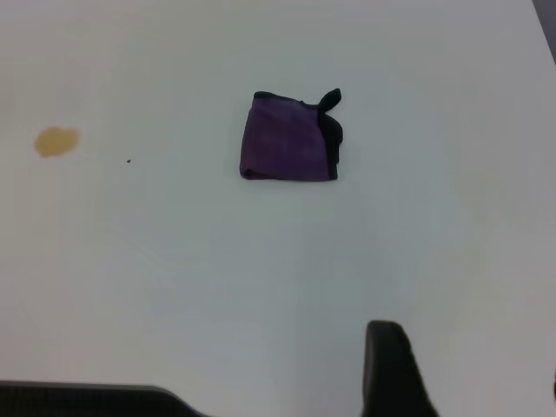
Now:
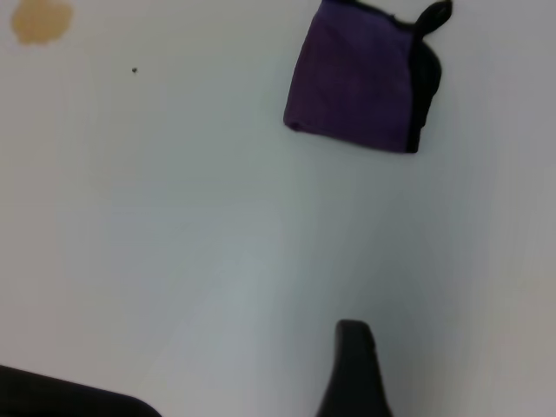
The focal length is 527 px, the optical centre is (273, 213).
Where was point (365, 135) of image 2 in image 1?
[299, 172]
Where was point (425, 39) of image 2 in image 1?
[326, 113]
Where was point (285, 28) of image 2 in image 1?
[231, 121]
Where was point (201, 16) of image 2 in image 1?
[171, 124]
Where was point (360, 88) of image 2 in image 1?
[288, 143]
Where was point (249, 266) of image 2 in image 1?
[231, 270]
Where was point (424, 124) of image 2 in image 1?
[338, 162]
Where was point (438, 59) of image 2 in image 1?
[338, 123]
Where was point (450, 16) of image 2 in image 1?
[341, 99]
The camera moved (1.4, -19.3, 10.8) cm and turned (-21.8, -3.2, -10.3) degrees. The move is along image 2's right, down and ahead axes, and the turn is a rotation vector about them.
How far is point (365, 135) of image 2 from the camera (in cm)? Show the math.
Same point in image 1: (299, 172)
Lens distortion: small
With the camera's turn undone = (299, 172) rotated by (21.8, 3.2, 10.3) degrees = (361, -37)
Disparity in y = -37 - 135 = -172 px
Pixels from centre = -37 - 213 = -250 px
Depth = (focal length * move down - pixels from centre * move ahead) / disparity = (527 * (-19.3) - (-250) * 10.8) / (-172) = (-10171.1 - (-2700)) / (-172) = -7471.1 / (-172) = 43.4 cm
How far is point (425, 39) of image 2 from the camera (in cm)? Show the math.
Same point in image 1: (326, 113)
Lens distortion: small
With the camera's turn undone = (326, 113) rotated by (21.8, 3.2, 10.3) degrees = (407, -107)
Disparity in y = -107 - 39 = -146 px
Pixels from centre = -107 - 213 = -320 px
Depth = (focal length * move down - pixels from centre * move ahead) / disparity = (527 * (-19.3) - (-320) * 10.8) / (-146) = (-10171.1 - (-3456)) / (-146) = -6715.1 / (-146) = 46.0 cm
